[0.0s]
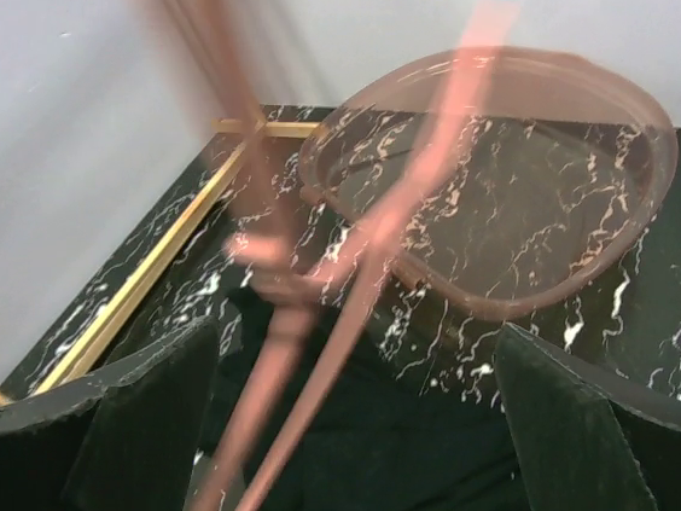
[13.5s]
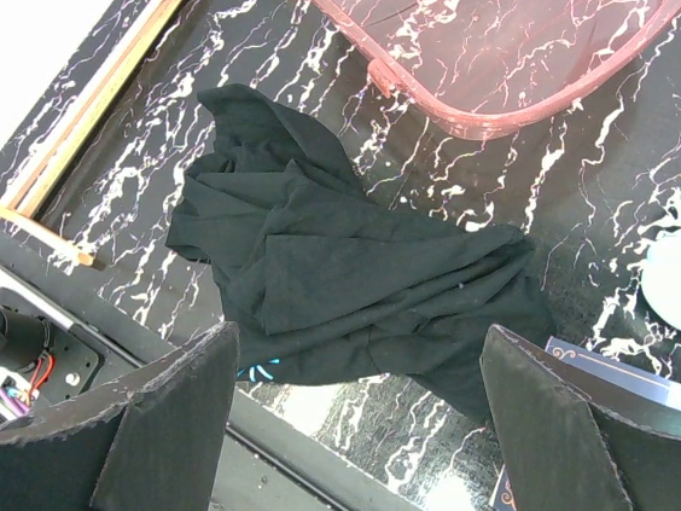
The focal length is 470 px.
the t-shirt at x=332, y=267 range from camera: 428 millimetres
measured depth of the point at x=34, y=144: 706 millimetres
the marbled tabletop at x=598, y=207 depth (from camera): 446 millimetres
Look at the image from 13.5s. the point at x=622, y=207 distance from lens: 439 millimetres
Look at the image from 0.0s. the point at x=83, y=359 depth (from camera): 659 millimetres
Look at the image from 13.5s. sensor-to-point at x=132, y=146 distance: 649 millimetres
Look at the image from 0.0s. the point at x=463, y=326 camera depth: 530 millimetres
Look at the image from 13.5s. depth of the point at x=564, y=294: 427 millimetres
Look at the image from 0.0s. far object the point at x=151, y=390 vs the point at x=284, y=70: the point at x=284, y=70
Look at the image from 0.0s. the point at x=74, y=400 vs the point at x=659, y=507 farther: the point at x=74, y=400
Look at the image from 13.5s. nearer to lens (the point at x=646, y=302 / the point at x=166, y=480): the point at x=166, y=480
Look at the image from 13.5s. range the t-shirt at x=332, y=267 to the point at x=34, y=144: 546 millimetres
